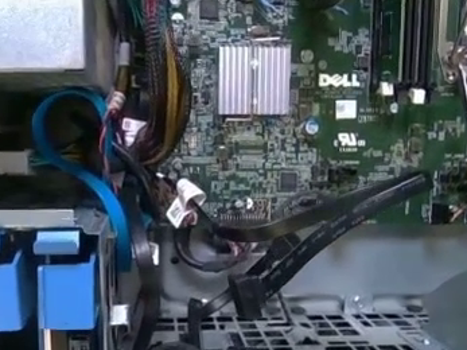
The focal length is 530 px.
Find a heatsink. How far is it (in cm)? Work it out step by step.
Position in the image: (255, 78)
Edges: (254, 42), (254, 115)
Apparent span = 115 - 42 = 73 px
Physical span ≈ 4.3 cm
Distance = focal length * physical span / apparent span = 530 * 4.3 / 73 = 31.2 cm
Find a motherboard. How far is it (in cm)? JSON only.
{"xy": [272, 164], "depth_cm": 33.7}
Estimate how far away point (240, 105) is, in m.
0.324
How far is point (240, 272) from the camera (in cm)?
33.8
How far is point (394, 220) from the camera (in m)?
0.346
